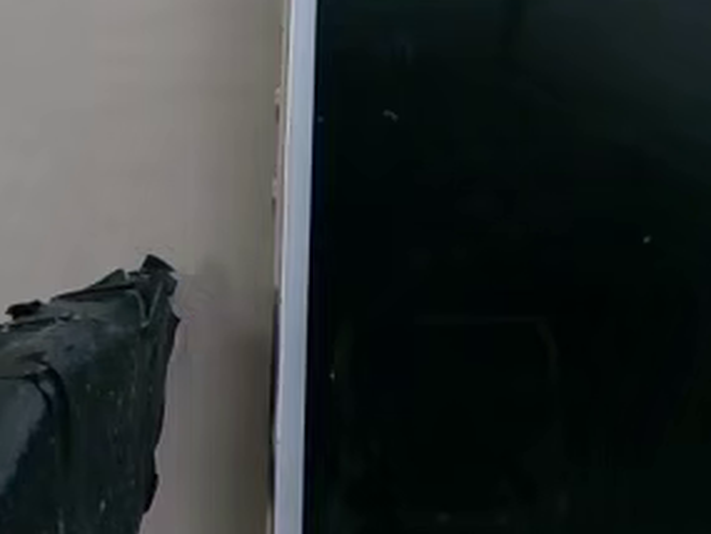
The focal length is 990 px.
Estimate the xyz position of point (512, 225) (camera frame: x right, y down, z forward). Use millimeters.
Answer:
(16, -4, 100)

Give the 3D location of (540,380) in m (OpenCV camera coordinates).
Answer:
(0.018, 0.011, 0.095)

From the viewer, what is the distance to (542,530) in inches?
3.54

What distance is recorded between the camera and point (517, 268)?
0.326ft

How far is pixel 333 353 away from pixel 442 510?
0.058 ft

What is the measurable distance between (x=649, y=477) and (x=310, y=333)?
0.035 meters

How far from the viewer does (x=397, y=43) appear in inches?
4.04

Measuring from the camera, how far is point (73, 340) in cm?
7.7

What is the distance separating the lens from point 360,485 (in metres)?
0.092

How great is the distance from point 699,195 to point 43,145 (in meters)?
0.072

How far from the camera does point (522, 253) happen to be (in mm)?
100

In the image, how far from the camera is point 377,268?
98 mm

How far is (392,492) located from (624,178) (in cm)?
4.0

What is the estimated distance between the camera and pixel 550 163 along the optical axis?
10.2 centimetres

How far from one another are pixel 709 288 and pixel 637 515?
2.4 cm

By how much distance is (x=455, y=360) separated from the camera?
0.095 meters

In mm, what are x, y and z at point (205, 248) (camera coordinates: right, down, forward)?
(-16, -2, 110)

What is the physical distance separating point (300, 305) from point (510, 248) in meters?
0.022
